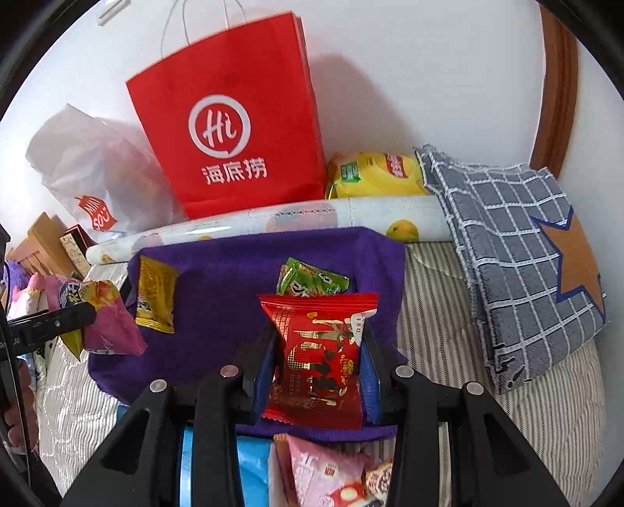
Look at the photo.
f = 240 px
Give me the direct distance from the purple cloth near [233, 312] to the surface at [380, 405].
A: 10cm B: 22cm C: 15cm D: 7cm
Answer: B
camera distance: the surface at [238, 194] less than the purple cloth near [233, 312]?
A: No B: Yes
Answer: A
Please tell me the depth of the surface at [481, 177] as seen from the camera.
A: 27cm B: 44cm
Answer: A
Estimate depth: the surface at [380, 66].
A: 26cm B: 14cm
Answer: A
